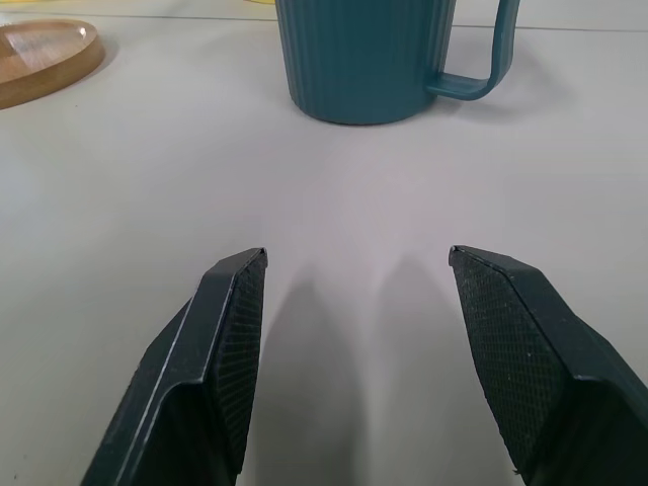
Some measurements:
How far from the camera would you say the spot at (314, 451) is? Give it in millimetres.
94
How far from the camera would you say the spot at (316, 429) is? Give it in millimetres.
98
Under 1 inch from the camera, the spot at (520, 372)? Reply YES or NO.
NO.
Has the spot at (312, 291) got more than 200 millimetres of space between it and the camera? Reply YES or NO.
NO.
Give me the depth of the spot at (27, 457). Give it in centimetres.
9.9
